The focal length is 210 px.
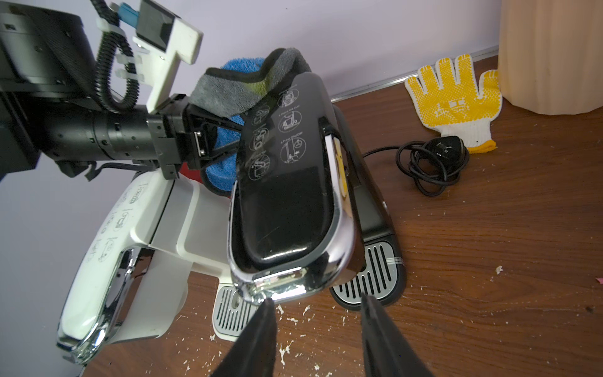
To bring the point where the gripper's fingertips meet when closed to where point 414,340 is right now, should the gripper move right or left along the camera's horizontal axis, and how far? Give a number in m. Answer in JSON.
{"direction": "right", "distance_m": 0.132}

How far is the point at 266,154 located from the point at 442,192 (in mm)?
286

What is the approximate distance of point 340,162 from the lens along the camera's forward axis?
14.6 centimetres

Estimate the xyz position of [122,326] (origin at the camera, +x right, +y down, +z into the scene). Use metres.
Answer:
(-0.185, 0.126, 0.208)

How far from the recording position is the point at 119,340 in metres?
0.210

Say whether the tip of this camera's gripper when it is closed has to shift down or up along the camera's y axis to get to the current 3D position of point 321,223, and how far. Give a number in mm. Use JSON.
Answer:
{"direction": "up", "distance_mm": 32}

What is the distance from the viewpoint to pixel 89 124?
0.694 ft

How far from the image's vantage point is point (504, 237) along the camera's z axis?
27.2 cm

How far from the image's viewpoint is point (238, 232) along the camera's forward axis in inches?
6.01

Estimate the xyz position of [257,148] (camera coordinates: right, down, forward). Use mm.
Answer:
(-46, -34, 185)

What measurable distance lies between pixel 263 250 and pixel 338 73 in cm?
48.3

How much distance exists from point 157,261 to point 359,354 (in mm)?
280

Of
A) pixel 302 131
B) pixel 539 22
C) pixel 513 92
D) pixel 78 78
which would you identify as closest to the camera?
pixel 302 131

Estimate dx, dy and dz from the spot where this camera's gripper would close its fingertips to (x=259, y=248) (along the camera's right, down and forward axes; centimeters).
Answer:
(-3.3, -1.5, 4.0)

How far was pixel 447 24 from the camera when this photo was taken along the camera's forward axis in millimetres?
385

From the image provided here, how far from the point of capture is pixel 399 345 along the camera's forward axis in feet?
0.211

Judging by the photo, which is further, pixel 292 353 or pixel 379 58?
pixel 379 58

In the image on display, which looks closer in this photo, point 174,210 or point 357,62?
point 174,210

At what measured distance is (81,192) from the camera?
611mm

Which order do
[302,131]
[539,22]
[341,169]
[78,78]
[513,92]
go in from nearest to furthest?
[341,169]
[302,131]
[78,78]
[539,22]
[513,92]

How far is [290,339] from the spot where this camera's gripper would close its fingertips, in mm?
302

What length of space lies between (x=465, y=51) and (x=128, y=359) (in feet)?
3.147

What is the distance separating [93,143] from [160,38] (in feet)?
0.404

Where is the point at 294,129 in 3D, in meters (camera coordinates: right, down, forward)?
(-0.013, -0.047, 0.175)

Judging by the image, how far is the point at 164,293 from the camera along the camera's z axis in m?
0.243

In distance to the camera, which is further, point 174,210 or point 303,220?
point 174,210

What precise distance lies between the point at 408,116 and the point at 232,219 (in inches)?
15.66
